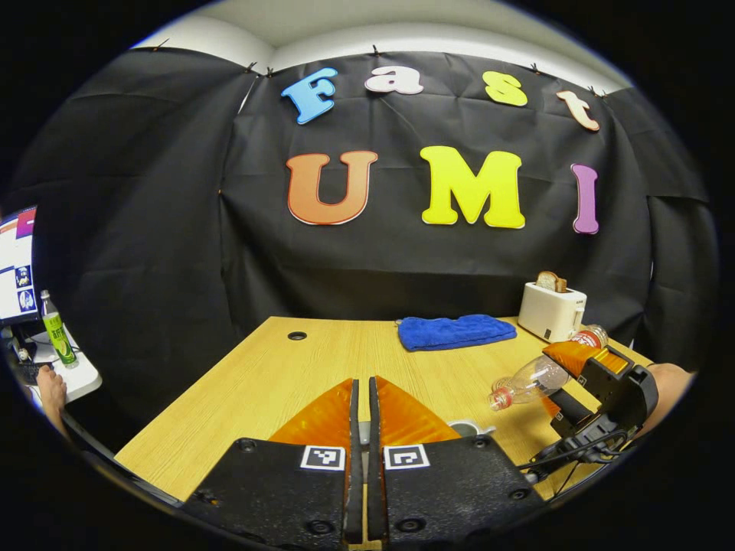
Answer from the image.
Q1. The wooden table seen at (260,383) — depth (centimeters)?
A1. approximately 38.5cm

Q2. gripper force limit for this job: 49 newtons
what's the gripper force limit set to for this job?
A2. the gripper force limit is 49 newtons.

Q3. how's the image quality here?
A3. bright and fairly clear, with strong fisheye distortion and dark corners

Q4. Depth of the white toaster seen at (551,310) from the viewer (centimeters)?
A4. approximately 51.4cm

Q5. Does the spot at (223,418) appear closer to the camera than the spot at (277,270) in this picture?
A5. yep

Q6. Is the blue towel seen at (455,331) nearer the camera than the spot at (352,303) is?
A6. yep

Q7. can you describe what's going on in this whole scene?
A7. a black gripper with orange fingers points toward a light wooden table, with a second gripper on the right near a clear plastic bottle. a blue cloth and a white toaster with bread in it sit toward the back, in front of black fabric with big colorful letters. on the left, someone's hand is at a white desk with a screen and a green bottle.

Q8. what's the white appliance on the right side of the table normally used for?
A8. it's normally used for toasting slices of bread.

